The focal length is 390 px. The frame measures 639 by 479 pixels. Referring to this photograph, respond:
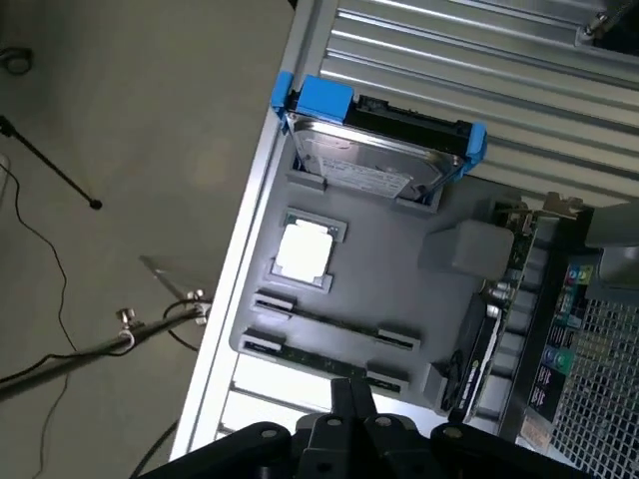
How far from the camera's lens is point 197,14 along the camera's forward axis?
1.28 m

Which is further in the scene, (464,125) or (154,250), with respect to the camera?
(154,250)

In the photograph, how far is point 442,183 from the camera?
258mm

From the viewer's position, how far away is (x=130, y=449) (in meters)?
1.24

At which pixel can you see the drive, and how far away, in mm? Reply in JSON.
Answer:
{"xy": [369, 166], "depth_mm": 249}

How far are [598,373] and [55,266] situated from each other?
1.46m

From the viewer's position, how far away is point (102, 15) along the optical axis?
130.7cm

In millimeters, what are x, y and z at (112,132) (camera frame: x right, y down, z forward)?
(-680, -369, 1285)

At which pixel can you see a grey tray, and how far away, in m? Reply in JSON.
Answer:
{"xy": [399, 289], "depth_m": 0.346}

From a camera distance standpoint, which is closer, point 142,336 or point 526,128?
point 526,128

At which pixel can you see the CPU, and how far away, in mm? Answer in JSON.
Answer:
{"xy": [303, 249], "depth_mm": 339}

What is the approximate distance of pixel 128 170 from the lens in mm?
1275

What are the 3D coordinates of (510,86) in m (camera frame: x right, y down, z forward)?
(0.174, -0.143, 0.353)

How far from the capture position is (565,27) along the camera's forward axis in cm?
35.1

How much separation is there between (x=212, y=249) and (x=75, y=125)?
0.63 m

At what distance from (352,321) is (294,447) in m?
0.25

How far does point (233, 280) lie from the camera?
36.3 centimetres

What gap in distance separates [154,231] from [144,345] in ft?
1.21

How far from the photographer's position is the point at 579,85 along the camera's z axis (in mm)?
349

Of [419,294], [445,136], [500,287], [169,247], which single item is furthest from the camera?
[169,247]
